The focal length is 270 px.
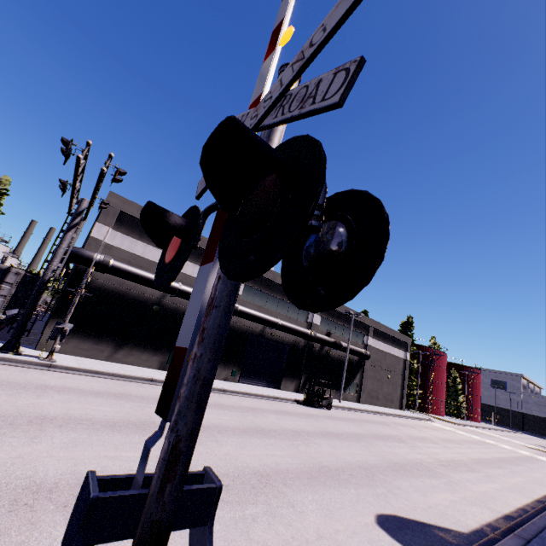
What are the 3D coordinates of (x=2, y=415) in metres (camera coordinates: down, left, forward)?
(3.74, 7.07, 7.15)

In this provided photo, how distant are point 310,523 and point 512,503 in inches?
404

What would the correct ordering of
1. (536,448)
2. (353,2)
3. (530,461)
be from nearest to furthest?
(353,2) → (530,461) → (536,448)

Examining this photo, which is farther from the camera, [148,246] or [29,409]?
[148,246]

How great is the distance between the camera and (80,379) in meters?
12.9

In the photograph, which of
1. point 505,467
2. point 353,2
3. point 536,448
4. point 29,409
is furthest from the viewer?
point 536,448

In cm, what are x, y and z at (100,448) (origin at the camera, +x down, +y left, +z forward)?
(431, 425, 672)

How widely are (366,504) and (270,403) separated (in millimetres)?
12711

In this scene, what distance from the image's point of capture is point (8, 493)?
4.45 meters

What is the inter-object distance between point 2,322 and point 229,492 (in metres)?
18.8

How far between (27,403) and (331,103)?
11540 mm

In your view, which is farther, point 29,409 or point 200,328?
point 29,409

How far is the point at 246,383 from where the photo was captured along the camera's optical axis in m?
25.0

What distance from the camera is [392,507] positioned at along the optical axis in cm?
752

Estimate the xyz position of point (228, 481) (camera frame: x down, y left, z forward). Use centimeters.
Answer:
(509, 109, 666)

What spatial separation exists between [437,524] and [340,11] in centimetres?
1062

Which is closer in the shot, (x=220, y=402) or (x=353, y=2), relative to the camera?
(x=353, y=2)

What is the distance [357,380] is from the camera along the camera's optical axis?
34.8 metres

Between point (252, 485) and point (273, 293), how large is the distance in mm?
20929

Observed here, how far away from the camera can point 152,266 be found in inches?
806

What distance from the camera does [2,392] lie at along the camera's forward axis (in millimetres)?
8758

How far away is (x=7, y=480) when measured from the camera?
4742 mm

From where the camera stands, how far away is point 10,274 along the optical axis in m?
15.4
